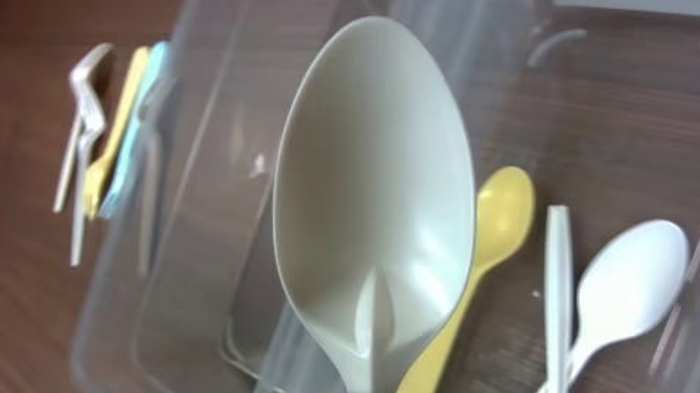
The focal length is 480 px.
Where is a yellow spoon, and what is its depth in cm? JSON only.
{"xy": [100, 169], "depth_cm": 41.1}
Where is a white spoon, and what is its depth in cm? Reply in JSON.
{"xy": [634, 276], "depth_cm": 22.0}
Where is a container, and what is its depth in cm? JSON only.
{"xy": [650, 91], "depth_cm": 23.3}
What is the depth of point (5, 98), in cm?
52.0
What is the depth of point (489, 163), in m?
0.265
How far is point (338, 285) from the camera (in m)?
0.090
